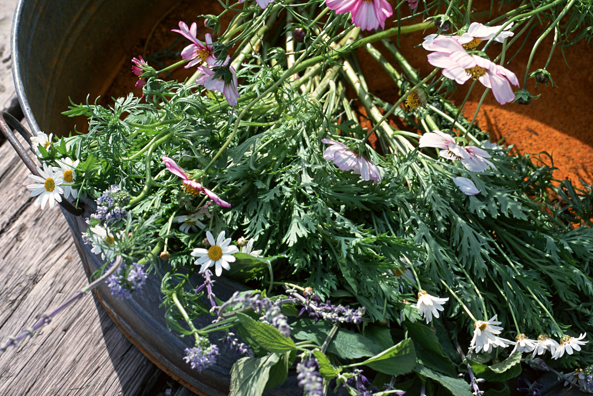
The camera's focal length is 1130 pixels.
Question: How much does the pink cosmos flower at pixel x=469, y=67 measure along its longest side in metres? Roughly is fine.
Answer: 0.07 metres

